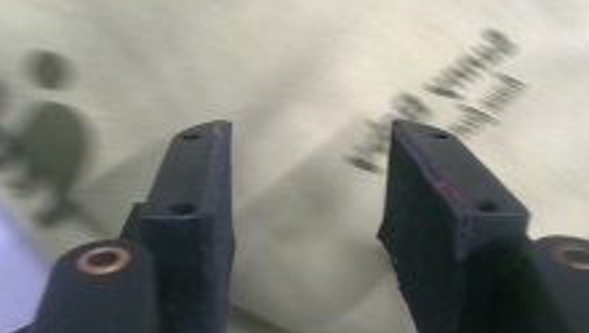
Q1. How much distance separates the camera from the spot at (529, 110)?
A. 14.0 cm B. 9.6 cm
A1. A. 14.0 cm

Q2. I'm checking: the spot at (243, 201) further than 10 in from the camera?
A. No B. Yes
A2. A. No

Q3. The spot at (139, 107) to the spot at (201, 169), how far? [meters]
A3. 0.029 m

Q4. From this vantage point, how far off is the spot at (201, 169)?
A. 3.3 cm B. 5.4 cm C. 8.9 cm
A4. C. 8.9 cm

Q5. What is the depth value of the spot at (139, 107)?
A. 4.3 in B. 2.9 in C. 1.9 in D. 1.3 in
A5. A. 4.3 in

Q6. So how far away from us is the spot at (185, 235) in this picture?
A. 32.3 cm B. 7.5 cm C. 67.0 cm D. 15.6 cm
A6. B. 7.5 cm

